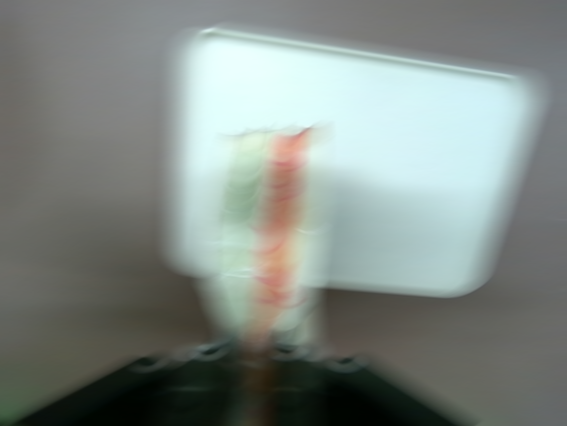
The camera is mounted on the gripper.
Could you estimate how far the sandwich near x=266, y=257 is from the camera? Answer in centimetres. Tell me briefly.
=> Close to 14.0 cm.
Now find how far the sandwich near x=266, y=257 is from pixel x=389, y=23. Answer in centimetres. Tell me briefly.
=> roughly 31.6 cm
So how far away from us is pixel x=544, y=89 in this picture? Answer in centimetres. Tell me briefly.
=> About 37.2 cm from the camera.
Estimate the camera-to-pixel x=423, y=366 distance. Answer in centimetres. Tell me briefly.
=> Close to 47.7 cm.
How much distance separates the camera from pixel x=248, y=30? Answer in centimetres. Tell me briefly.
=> About 34.1 cm from the camera.
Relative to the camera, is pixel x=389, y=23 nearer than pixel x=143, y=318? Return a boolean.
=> true
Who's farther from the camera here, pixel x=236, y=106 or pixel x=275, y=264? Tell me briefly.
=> Pixel x=236, y=106 is the farther one.
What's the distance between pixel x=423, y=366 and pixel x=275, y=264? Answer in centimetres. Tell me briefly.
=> ~43.4 cm
